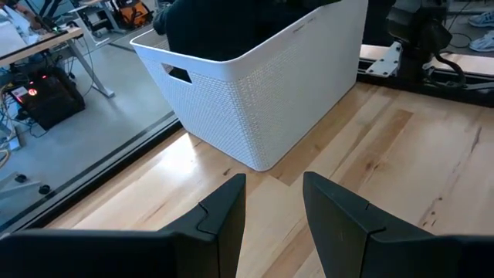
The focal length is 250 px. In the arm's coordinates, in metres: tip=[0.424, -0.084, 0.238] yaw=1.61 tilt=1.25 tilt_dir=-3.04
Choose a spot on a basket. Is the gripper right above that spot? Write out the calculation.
Basket: pixel (262, 108)
Going straight down, the gripper lands: below the picture
Gap right in the picture ≈ -0.011 m
Gap up in the picture ≈ 0.244 m
Picture right, in the arm's axes = (cos(yaw), sin(yaw)) = (cos(1.61), sin(1.61)) = (-0.039, 0.999)
Picture up, in the arm's axes = (-sin(yaw), cos(yaw)) = (-0.999, -0.039)
Move = gap right · picture right + gap up · picture up = -0.011 · (-0.039, 0.999) + 0.244 · (-0.999, -0.039) = (-0.243, -0.021) m
New position = tip + move = (0.424, -0.084) + (-0.243, -0.021) = (0.181, -0.105) m
Length of the move = √((-0.243)² + (-0.021)²) = 0.244 m
Lined up (within 0.02 m)? 0.244 ≥ 0.02, so no
